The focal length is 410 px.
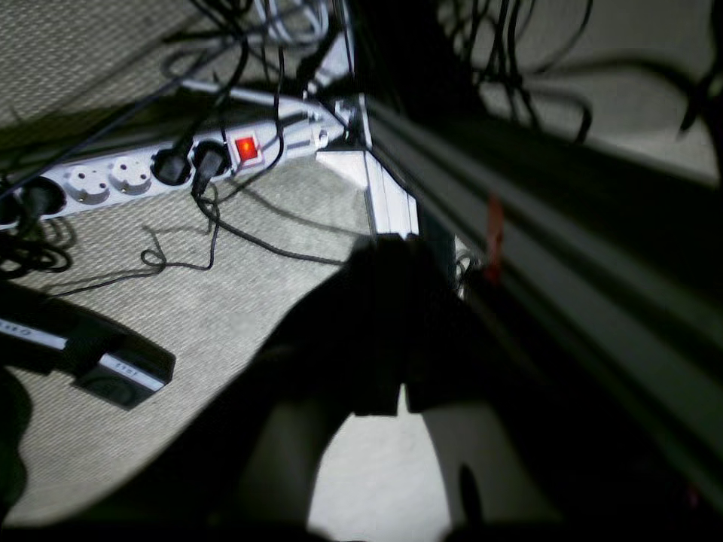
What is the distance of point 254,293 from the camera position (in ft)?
2.247

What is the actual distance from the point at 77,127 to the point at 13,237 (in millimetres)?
170

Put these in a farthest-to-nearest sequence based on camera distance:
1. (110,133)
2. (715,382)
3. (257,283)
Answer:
(257,283)
(110,133)
(715,382)

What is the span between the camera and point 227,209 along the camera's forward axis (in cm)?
60.8

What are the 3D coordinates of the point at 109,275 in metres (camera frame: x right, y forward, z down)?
(-0.369, 0.620, 0.006)

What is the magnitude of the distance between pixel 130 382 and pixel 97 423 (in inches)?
6.71

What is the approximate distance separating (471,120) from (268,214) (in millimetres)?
396

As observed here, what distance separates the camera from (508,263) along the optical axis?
0.677 feet

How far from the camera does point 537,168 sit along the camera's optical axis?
7.73 inches

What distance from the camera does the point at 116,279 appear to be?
62.6 cm

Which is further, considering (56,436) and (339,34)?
(56,436)

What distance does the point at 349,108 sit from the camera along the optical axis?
0.486 metres

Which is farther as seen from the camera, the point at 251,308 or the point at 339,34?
the point at 251,308

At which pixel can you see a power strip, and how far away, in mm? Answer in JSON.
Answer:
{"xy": [119, 170], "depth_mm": 469}

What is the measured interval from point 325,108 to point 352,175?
101mm

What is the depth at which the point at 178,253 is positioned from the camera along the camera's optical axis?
2.055 feet

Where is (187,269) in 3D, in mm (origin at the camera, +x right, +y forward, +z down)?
(-264, 642, -2)

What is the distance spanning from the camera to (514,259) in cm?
20.1
